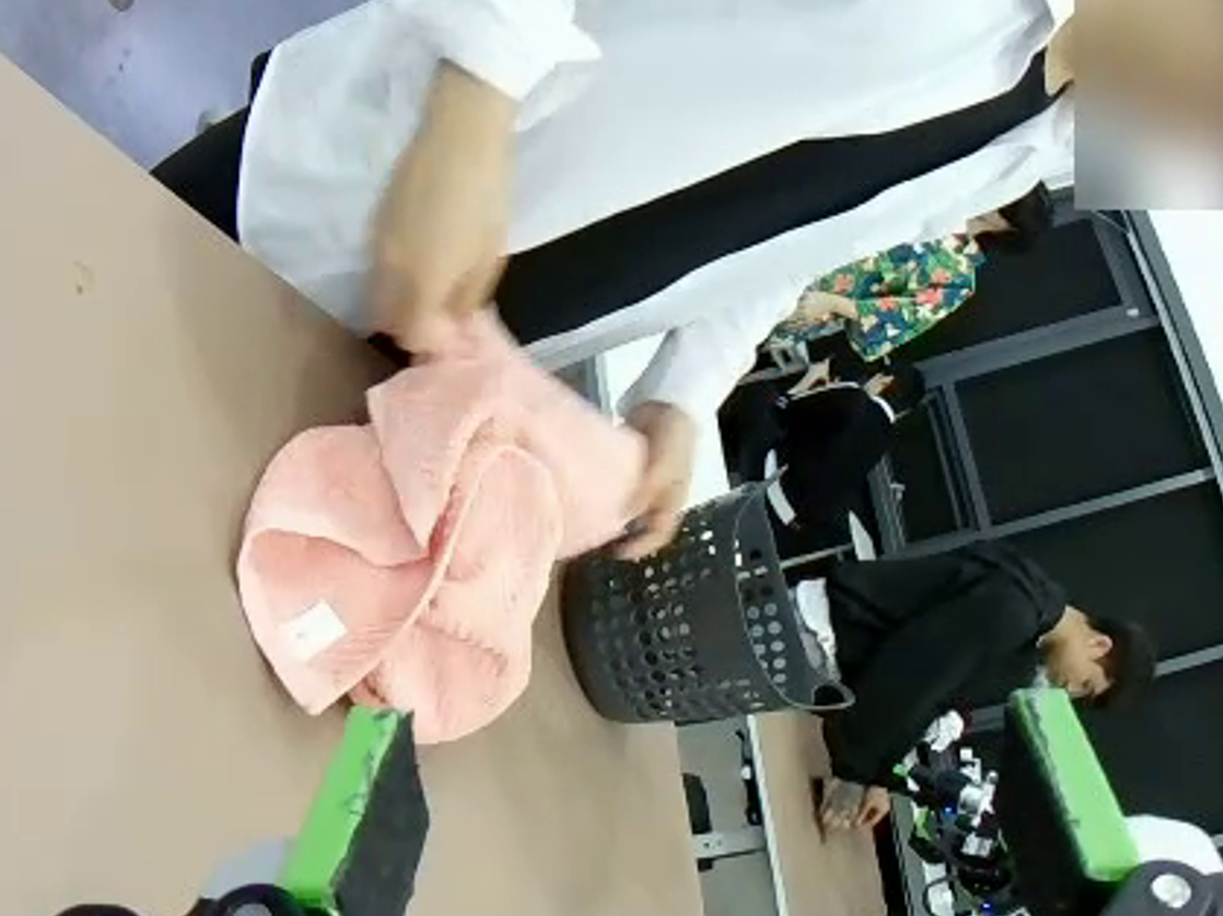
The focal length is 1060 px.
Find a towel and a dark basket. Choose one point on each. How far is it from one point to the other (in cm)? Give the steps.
Towel: pixel (363, 573), depth ~ 68.7 cm
Dark basket: pixel (681, 634), depth ~ 99.2 cm
Difference across the image ~ 22.8 cm
Depth difference = 99.2 - 68.7 = 30.5 cm
Distance = sqrt(difference across the image**2 + depth difference**2) = sqrt(22.8**2 + 30.5**2) = 38.1 cm
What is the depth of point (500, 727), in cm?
86.0
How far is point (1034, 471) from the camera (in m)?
4.839
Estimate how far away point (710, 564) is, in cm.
99.0
